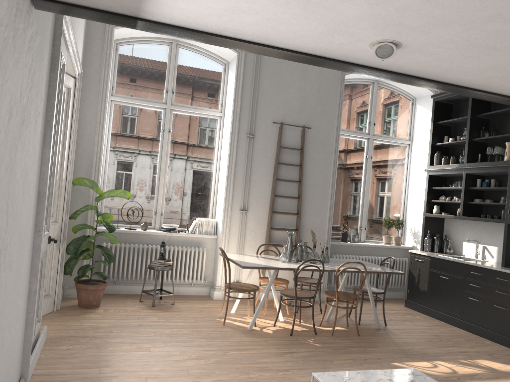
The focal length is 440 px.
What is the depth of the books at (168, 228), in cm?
674.7
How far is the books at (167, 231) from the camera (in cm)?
674.8
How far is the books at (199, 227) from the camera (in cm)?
693.3
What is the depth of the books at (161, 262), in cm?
618.3
